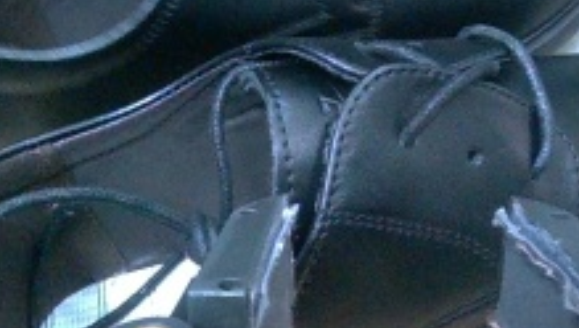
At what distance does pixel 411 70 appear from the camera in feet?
0.403

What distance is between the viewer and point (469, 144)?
12.6cm

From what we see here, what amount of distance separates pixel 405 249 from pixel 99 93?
0.117 meters

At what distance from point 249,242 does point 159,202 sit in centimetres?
9.5

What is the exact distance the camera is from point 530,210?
0.315 feet

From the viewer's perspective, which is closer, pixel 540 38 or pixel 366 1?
pixel 366 1

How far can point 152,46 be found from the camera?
19.0 centimetres

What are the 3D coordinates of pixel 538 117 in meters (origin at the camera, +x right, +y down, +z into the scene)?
(0.061, -0.011, 0.138)

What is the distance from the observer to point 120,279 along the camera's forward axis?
0.183 meters

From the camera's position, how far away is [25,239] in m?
0.169

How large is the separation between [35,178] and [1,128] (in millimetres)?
36

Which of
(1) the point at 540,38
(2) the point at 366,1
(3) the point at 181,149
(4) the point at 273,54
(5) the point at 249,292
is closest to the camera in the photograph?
(5) the point at 249,292

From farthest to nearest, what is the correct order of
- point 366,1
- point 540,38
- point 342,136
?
point 540,38
point 366,1
point 342,136

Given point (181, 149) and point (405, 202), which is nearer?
point (405, 202)

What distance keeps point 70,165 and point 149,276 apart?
0.041 metres

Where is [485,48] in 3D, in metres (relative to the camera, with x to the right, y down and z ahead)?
(0.055, -0.032, 0.160)

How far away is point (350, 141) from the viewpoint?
0.111m

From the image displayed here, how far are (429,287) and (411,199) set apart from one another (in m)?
0.020

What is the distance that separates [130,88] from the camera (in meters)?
0.193

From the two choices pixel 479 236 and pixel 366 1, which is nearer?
pixel 479 236

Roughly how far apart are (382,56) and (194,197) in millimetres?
71

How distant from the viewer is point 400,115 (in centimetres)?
11.9

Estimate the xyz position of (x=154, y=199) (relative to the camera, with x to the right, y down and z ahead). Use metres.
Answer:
(-0.040, 0.011, 0.176)
